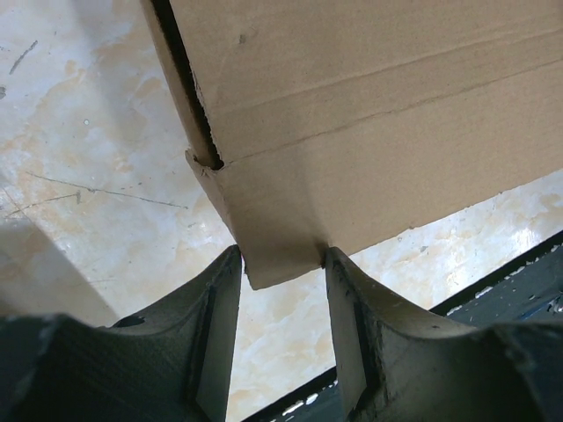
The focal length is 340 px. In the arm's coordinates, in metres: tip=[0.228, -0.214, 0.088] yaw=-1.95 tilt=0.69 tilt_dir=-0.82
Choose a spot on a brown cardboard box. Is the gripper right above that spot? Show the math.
Brown cardboard box: at (347, 123)
Going straight down, the gripper lands at: (288, 255)
Error right in the image ≈ 0.021 m
Error up in the image ≈ 0.056 m
Image right, in the arm's axes = (cos(yaw), sin(yaw)) = (cos(-1.95), sin(-1.95)) = (-0.370, -0.929)
Image up, in the arm's axes = (-sin(yaw), cos(yaw)) = (0.929, -0.370)
Move = error right · image right + error up · image up = 0.021 · (-0.370, -0.929) + 0.056 · (0.929, -0.370) = (0.044, -0.040) m
Target = tip + move = (0.228, -0.214) + (0.044, -0.040) = (0.272, -0.254) m
Length of the move = √(0.044² + (-0.040)²) = 0.059 m
Lined up (within 0.02 m)? 0.059 ≥ 0.02, so no
